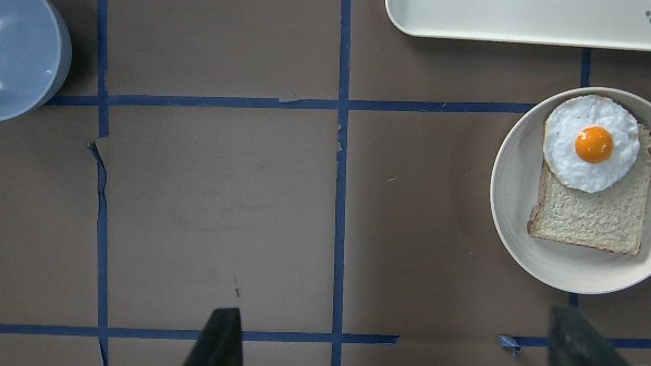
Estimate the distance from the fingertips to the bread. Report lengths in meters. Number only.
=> 0.408
